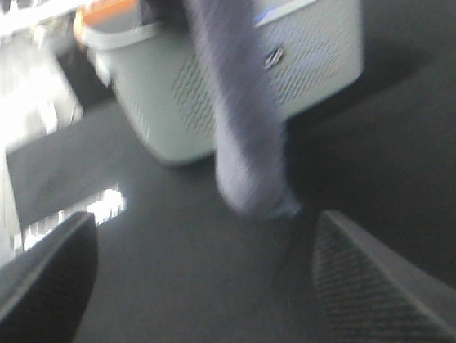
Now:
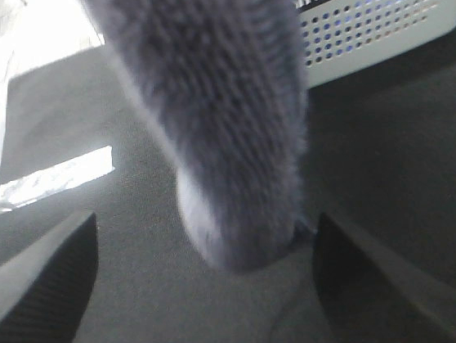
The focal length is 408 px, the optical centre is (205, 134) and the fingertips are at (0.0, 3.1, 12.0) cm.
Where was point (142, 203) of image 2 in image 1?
[155, 221]
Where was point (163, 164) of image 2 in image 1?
[166, 193]
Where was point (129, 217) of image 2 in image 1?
[146, 230]
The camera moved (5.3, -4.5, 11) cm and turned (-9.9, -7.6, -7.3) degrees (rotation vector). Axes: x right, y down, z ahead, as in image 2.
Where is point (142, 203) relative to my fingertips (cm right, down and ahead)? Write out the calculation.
Match in image 1: (155, 221)
Lens distortion: small
Corrected for the turn = (155, 221) rotated by (9.9, 7.6, 7.3) degrees = (204, 145)
Shift in x = 204 - 142 = 62 px
Pixels from centre = 204 - 205 = -1 px
Depth = (focal length · move right - pixels from centre · move ahead) / shift = (408 · 5.3 - (-1) · 11) / 62 = (2162.4 - (-11)) / 62 = 2173.4 / 62 = 35.1 cm
Right of the camera = (x - centre x) · depth / focal length = (142 - 205) · 35.1 / 408 = -5.4 cm
Down from the camera = (y - centre y) · depth / focal length = (203 - 134) · 35.1 / 408 = 5.9 cm
Offset = (right, down, depth) - fingertips = (-5.4, 5.9, 35.1) - (0.0, 3.1, 12.0) = (-5.4, 2.8, 23.1) cm
Between the fingers? no
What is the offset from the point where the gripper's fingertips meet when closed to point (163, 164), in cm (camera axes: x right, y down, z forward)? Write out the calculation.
Match in image 1: (166, 193)
Lens distortion: small
Corrected for the turn = (166, 193) rotated by (9.9, 7.6, 7.3) degrees = (218, 120)
Shift in x = 218 - 163 = 55 px
Pixels from centre = 218 - 205 = 13 px
Depth = (focal length · move right - pixels from centre · move ahead) / shift = (408 · 5.3 - 13 · 11) / 55 = (2162.4 - 143) / 55 = 2019.4 / 55 = 36.7 cm
Right of the camera = (x - centre x) · depth / focal length = (163 - 205) · 36.7 / 408 = -3.8 cm
Down from the camera = (y - centre y) · depth / focal length = (164 - 134) · 36.7 / 408 = 2.7 cm
Offset = (right, down, depth) - fingertips = (-3.8, 2.7, 36.7) - (0.0, 3.1, 12.0) = (-3.8, -0.4, 24.7) cm
Between the fingers? no
